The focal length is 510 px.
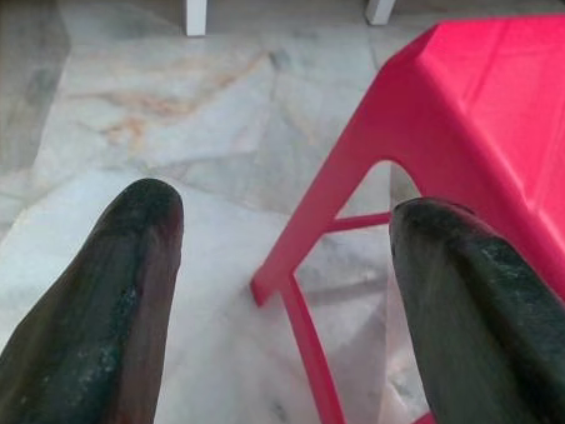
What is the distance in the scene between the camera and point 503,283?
6.9cm

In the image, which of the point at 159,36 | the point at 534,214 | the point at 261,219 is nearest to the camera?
the point at 534,214

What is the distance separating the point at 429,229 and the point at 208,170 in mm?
740

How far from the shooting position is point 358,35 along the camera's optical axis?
1065mm

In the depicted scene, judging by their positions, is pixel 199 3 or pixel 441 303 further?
pixel 199 3

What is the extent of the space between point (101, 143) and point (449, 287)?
0.800 metres

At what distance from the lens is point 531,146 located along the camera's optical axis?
0.944ft

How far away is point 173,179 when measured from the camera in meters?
0.790

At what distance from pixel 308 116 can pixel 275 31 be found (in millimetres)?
237

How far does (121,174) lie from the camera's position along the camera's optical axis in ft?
2.554

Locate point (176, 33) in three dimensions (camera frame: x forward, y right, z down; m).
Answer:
(0.974, -0.209, -0.352)

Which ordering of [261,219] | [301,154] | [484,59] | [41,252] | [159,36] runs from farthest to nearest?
[159,36], [301,154], [261,219], [41,252], [484,59]

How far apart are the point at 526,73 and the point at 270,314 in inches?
18.32

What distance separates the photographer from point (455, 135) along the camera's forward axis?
0.984ft

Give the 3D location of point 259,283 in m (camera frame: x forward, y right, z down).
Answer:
(0.681, -0.032, 0.095)

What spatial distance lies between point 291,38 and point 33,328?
1.034 metres

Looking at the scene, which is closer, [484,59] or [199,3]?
[484,59]

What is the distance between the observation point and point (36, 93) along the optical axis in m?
0.834

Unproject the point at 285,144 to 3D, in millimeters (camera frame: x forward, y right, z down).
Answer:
(868, 4, -115)

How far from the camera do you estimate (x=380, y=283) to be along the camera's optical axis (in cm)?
74.8

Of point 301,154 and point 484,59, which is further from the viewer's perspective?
point 301,154

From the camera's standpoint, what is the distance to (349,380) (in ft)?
2.185

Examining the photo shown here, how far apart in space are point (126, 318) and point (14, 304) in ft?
2.219
